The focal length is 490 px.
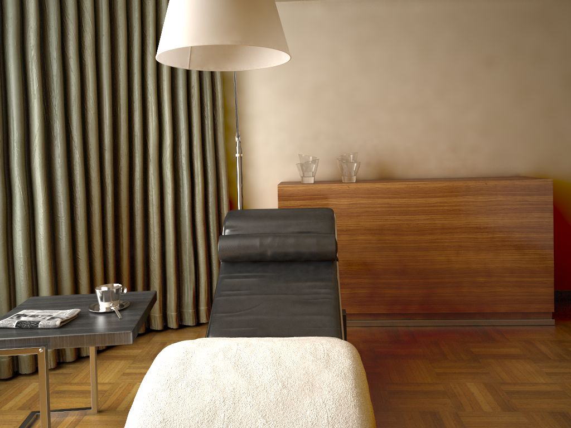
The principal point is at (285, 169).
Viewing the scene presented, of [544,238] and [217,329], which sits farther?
[544,238]

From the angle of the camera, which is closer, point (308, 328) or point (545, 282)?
point (308, 328)

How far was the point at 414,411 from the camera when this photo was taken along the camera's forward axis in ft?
6.75

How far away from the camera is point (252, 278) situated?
2.31m

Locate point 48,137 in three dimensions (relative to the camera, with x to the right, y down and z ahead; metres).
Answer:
(-1.25, -0.17, 2.60)

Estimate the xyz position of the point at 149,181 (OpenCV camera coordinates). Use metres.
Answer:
(-0.83, 0.08, 3.02)

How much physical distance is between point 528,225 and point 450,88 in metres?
1.06

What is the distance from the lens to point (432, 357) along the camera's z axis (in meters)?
2.59

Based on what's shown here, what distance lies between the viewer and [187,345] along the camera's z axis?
4.93 ft

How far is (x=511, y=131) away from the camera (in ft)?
11.2

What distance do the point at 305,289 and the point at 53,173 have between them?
1456 mm

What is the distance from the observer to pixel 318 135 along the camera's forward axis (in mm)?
3488

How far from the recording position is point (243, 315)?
6.98 ft

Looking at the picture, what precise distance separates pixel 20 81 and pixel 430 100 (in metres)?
2.53

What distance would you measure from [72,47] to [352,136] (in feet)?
6.11

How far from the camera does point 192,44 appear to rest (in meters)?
1.45

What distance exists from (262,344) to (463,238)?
75.3 inches

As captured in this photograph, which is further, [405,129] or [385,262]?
[405,129]

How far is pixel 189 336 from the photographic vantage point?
298cm

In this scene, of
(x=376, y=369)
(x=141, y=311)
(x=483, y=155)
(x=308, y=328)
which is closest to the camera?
(x=141, y=311)

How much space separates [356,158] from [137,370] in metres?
1.76

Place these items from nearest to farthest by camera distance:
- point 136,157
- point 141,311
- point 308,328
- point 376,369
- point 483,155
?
point 141,311, point 308,328, point 376,369, point 136,157, point 483,155

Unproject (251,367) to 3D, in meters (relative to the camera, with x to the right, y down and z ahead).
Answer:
(-0.09, 0.55, 1.36)
